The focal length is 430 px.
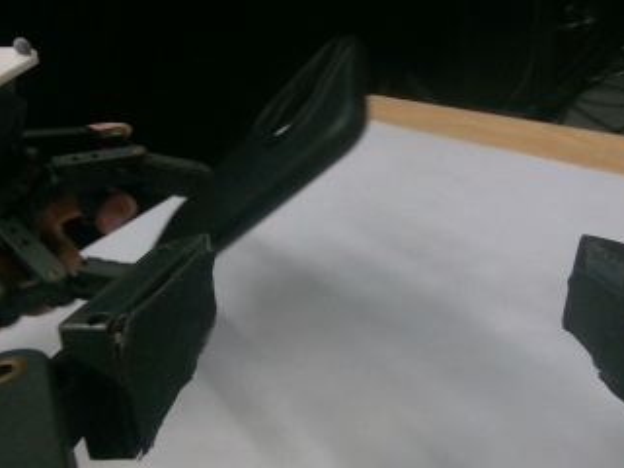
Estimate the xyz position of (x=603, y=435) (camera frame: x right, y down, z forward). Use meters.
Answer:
(0.151, 0.105, 0.206)

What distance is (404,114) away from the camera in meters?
0.592

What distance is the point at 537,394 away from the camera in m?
0.232

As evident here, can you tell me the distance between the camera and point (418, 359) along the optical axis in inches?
10.80

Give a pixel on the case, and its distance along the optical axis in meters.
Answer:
[295, 137], 0.171 meters

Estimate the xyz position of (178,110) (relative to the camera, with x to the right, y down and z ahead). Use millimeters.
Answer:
(-330, -309, 1085)

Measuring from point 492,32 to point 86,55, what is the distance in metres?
1.185

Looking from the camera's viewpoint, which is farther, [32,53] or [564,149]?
[564,149]

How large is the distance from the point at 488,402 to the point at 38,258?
9.59 inches

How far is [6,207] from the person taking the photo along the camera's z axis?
8.41 inches

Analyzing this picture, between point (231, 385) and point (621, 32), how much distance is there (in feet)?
6.978

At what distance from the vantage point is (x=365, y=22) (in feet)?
4.728

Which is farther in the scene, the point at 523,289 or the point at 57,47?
the point at 57,47

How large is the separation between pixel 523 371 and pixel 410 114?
0.426 m

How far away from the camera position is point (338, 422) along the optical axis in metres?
0.260

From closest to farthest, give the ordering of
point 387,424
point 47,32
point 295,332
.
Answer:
point 387,424 → point 295,332 → point 47,32

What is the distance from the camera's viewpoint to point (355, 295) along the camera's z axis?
1.101 ft

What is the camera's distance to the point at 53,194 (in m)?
0.242
